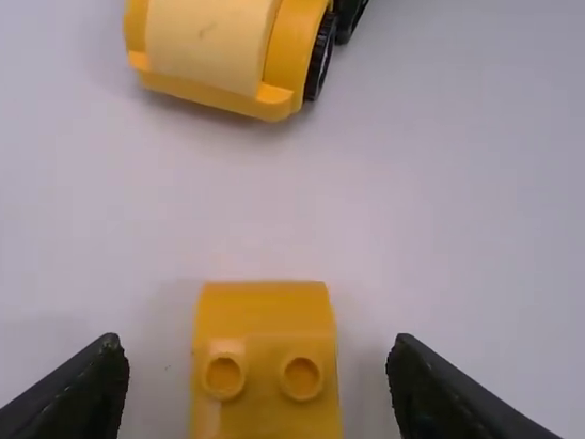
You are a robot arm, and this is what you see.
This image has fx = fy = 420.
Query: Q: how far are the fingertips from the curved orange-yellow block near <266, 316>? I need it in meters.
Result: 0.011 meters
